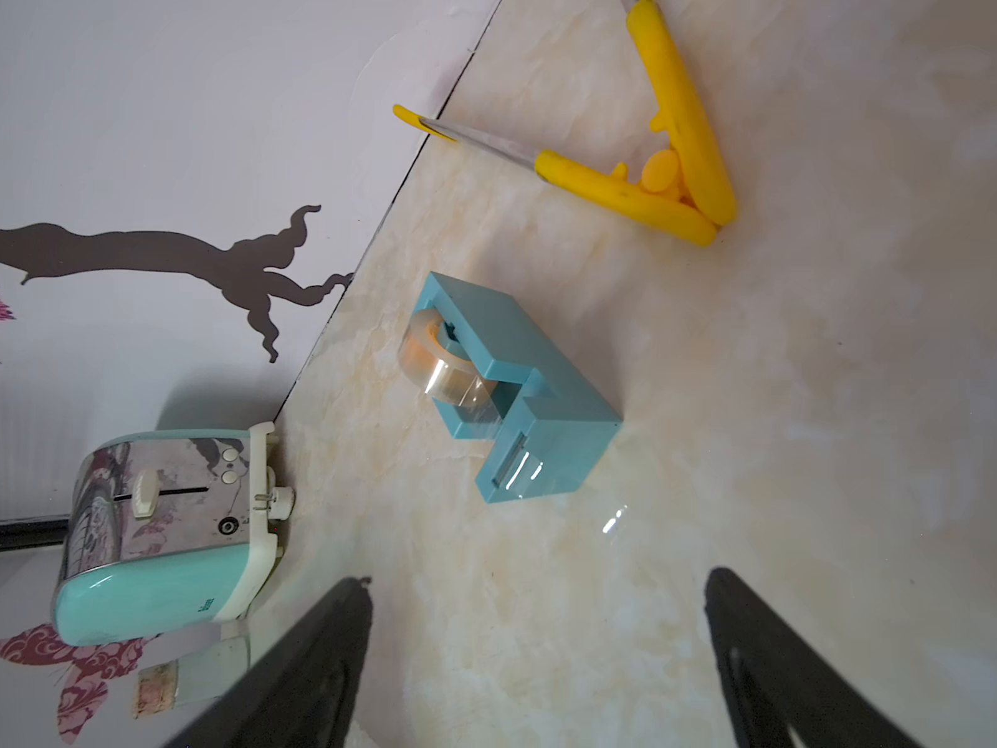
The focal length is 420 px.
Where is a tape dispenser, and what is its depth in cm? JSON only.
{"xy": [478, 356], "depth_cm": 18.9}
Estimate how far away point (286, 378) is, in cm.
62.0
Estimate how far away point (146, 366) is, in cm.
52.7
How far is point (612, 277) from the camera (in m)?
0.212
